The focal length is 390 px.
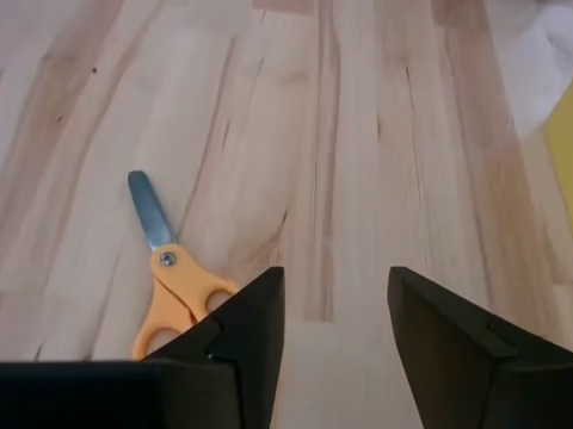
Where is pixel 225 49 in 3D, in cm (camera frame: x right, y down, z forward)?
(-4.0, -10.9, 25.8)

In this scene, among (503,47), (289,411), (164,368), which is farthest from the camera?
(503,47)

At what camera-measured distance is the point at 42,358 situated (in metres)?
0.16

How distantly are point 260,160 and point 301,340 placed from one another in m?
0.10

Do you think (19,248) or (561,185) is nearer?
(19,248)

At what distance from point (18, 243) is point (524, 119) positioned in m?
0.30

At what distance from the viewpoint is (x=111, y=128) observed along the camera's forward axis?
0.731 ft

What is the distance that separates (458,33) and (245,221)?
0.22 meters

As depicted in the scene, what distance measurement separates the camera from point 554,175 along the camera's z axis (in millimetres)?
222

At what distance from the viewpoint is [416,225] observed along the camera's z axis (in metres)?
0.20

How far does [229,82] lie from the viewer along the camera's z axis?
0.24 meters

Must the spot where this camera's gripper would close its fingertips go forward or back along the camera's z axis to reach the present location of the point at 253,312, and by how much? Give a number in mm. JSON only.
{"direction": "back", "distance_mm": 34}

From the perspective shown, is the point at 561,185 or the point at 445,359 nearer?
the point at 445,359

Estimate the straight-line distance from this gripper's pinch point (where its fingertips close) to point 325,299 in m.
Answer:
0.07

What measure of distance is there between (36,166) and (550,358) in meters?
0.23

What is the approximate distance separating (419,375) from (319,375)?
0.294 ft

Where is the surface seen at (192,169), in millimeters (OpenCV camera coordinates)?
(-50, -24, 212)

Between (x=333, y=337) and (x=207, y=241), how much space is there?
76 millimetres

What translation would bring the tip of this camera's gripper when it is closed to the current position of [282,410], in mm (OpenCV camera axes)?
(-18, 61, 49)

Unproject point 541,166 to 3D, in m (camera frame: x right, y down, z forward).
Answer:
(0.154, -0.029, 0.224)

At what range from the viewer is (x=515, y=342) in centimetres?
6.2

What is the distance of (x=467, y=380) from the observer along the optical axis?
0.209ft

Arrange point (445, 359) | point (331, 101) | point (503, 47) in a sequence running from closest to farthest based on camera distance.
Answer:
point (445, 359) < point (331, 101) < point (503, 47)

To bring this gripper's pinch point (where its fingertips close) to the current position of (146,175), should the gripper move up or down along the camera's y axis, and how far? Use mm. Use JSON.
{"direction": "up", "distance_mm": 40}

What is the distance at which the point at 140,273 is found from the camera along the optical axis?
0.18 meters

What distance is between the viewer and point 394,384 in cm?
16.4
